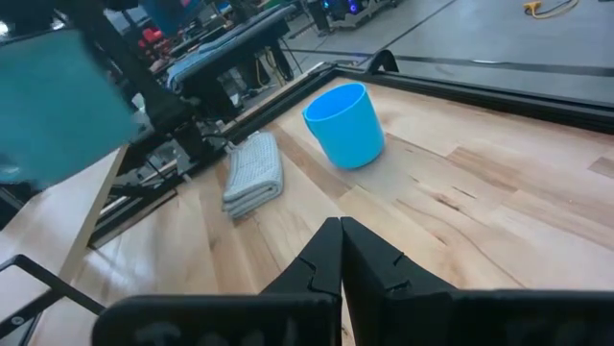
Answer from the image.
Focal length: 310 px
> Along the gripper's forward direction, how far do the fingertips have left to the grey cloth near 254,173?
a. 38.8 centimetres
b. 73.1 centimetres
a
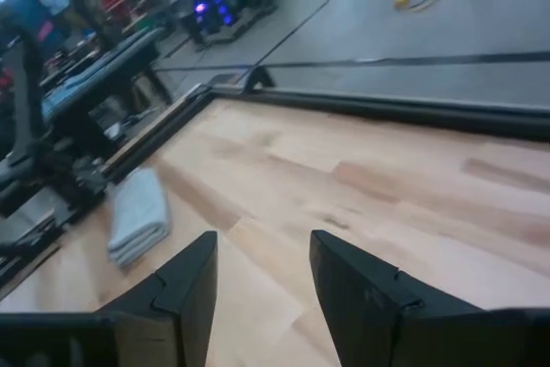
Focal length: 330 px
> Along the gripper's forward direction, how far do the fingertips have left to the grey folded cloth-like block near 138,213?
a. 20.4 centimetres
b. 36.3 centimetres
b
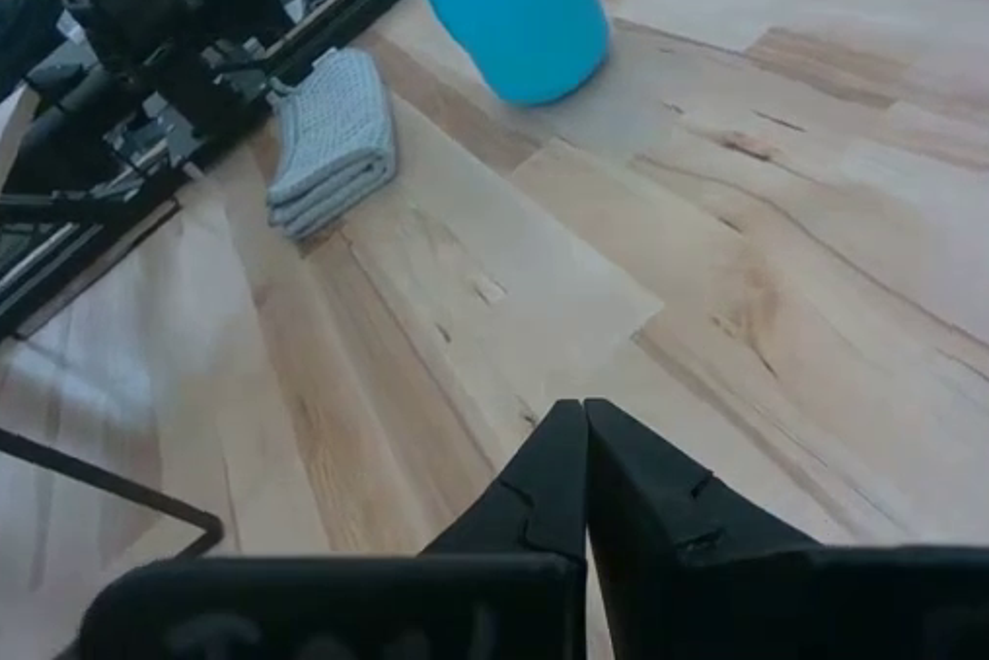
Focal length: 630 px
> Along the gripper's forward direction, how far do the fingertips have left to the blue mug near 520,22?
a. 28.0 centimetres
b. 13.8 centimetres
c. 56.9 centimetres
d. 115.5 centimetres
a
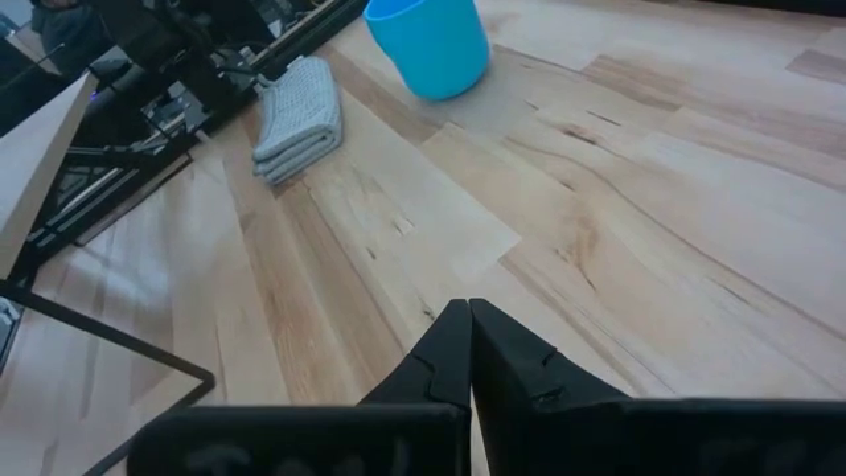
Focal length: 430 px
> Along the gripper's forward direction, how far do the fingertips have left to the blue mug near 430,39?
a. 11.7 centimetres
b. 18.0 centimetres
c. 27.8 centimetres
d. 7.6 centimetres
c
